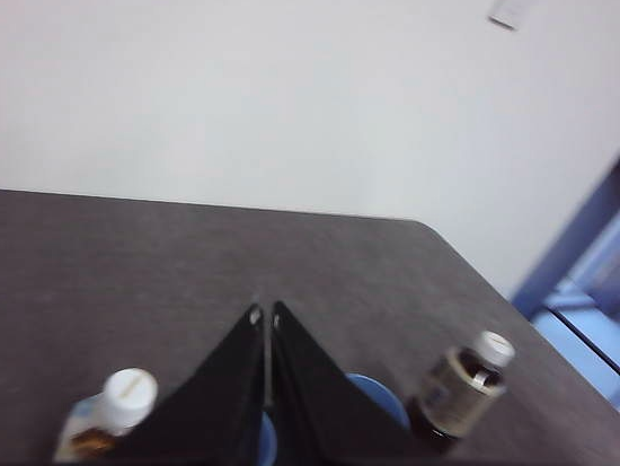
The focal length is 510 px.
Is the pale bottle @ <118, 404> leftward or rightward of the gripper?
I'm going with left.
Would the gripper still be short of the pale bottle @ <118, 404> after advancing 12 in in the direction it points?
No
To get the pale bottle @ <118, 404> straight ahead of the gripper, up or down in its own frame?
It's down.
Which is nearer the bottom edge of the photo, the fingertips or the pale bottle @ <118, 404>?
The pale bottle @ <118, 404> is nearer the bottom of the photo than the fingertips.
